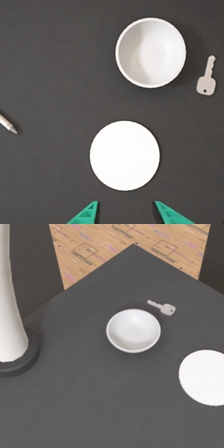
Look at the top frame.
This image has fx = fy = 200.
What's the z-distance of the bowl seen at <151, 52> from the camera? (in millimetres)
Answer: 267 mm
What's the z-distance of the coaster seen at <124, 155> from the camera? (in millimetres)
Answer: 267 mm
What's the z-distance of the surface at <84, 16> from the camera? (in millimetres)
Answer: 273 mm
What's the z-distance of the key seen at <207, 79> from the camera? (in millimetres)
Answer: 265 mm
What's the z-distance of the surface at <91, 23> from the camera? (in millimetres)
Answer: 273 mm
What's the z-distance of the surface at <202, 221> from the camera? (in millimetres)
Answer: 268 mm
